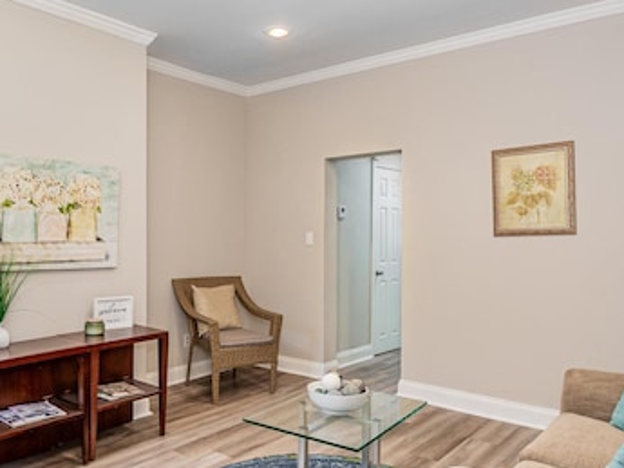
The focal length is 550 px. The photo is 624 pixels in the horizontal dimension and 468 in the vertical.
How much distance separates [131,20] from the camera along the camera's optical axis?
11.8 ft

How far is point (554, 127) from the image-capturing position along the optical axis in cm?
394

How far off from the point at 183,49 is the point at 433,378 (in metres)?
3.22

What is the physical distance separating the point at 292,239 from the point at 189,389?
5.41ft

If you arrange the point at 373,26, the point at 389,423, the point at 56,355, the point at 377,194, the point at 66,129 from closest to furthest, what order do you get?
the point at 389,423 < the point at 56,355 < the point at 66,129 < the point at 373,26 < the point at 377,194

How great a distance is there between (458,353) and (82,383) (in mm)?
2723

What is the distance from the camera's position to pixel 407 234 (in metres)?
4.50

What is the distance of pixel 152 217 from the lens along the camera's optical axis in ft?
14.5

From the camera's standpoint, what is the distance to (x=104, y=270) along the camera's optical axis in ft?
11.6

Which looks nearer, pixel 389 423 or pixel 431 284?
pixel 389 423

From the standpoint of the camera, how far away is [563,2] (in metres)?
3.73

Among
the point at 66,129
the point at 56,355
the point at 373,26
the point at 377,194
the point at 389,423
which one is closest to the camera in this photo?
the point at 389,423

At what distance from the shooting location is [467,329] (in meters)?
4.26

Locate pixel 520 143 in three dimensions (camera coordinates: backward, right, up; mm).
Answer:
(-4060, 1403, 625)

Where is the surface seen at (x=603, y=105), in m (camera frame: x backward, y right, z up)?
(-3.79, 1.80, 0.81)

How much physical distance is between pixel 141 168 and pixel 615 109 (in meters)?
3.11

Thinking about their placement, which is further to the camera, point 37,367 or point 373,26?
point 373,26

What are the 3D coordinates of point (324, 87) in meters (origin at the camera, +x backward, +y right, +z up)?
(-4.94, 0.08, 1.30)

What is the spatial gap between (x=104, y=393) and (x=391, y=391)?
8.11ft

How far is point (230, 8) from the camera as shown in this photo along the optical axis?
350 centimetres

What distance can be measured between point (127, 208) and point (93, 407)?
140 centimetres

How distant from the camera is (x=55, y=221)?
3.21m

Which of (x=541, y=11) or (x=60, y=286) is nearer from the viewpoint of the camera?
(x=60, y=286)
